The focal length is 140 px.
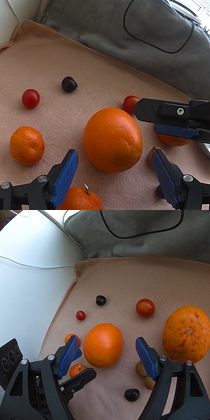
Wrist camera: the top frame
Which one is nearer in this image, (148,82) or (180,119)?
(180,119)

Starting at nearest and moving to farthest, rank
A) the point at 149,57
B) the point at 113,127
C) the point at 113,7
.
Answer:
the point at 113,127, the point at 113,7, the point at 149,57

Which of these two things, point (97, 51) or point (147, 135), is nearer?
point (147, 135)

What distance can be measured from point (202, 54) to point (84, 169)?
1.163 feet

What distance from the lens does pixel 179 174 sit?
70 millimetres

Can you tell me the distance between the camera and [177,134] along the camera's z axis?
15.2 centimetres

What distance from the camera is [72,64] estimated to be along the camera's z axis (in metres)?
0.260

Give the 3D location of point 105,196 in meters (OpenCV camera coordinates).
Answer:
(-0.001, 0.098, 0.124)

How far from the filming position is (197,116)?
2.99 inches

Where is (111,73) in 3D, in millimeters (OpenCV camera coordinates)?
(12, -69, 291)

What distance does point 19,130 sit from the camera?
0.355 feet

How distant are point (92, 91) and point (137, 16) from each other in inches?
7.30

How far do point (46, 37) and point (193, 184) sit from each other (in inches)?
13.50

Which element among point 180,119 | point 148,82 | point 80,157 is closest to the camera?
point 180,119

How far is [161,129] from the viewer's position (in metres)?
0.165

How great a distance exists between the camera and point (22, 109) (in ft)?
0.512

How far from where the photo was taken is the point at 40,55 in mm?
240

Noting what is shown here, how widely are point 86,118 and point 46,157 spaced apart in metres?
0.080

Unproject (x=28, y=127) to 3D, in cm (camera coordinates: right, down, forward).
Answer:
(-7.4, 2.0, 11.6)

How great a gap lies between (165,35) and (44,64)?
0.854 feet

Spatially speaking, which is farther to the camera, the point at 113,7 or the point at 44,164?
the point at 113,7

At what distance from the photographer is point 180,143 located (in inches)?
7.61

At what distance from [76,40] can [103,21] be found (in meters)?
0.080
